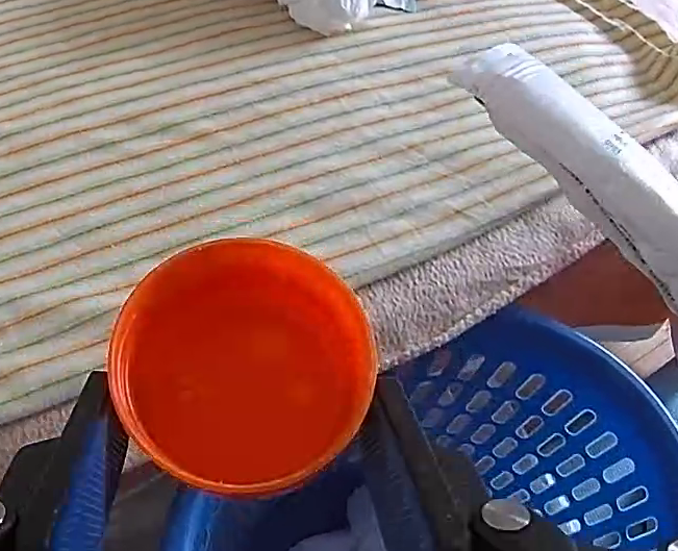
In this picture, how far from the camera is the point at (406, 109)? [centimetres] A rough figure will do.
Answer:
The camera is 28 centimetres from the point at (406, 109).
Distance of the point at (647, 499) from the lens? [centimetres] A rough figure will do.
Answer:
29 centimetres or so.
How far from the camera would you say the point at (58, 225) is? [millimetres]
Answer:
The camera is 213 millimetres from the point at (58, 225).
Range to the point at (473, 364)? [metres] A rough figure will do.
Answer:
The camera is 0.33 metres from the point at (473, 364).
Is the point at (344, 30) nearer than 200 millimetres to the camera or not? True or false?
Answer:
False
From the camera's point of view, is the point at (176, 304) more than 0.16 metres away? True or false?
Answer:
False
